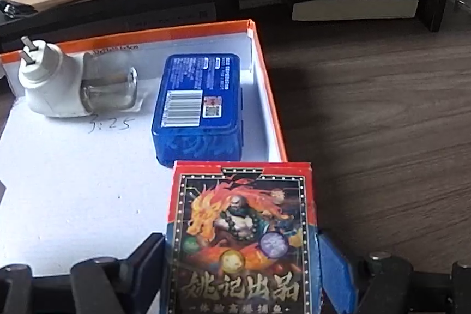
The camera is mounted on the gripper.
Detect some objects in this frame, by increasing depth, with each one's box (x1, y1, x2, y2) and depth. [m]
blue plastic box: [152, 53, 243, 167]; 0.263 m
white plug-in device: [19, 37, 88, 117]; 0.274 m
white plastic bottle: [19, 39, 137, 117]; 0.278 m

